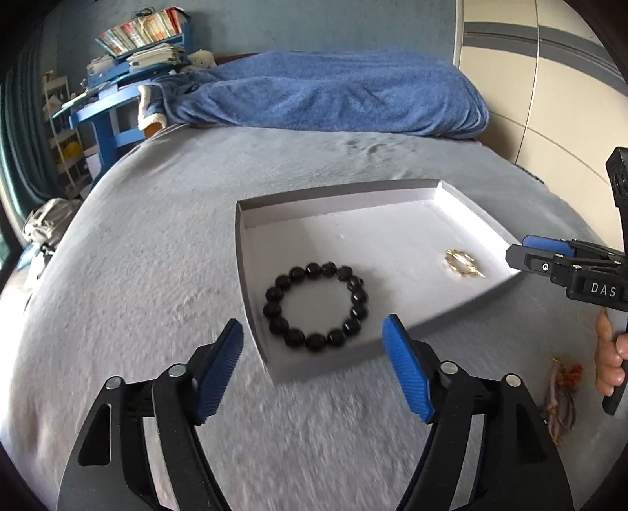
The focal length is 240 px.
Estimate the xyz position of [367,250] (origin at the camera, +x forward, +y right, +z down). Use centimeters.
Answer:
(24.6, 5.6, -1.0)

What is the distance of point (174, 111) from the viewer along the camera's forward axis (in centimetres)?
61.9

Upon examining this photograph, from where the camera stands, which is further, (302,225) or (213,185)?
(213,185)

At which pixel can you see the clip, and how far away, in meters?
[463, 263], 0.225 meters

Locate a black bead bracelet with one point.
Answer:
(316, 307)

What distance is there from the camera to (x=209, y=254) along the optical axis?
236 mm

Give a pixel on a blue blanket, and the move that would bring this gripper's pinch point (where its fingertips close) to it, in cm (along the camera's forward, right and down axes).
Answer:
(334, 98), offset (57.2, 6.9, -59.1)

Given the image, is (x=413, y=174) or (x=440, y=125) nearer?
(x=413, y=174)

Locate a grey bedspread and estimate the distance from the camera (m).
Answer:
(157,236), 0.255 m

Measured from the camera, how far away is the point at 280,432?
0.391 ft

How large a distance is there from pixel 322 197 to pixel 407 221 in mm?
111

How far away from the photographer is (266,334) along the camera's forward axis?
0.540 ft

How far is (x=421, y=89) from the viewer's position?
2.270 ft

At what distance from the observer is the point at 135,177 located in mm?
371

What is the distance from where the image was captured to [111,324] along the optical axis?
0.16 metres

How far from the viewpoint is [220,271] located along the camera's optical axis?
219 mm

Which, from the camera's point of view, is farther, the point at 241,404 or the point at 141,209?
the point at 141,209

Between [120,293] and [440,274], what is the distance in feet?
1.07

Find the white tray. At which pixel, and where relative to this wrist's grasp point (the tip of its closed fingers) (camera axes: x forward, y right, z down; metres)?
[353, 201], offset (0.164, 0.050, -0.108)

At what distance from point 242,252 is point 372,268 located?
4.73 inches

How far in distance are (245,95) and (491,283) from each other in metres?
0.88

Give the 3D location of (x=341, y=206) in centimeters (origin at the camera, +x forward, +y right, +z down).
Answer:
(29.3, 3.3, -6.6)
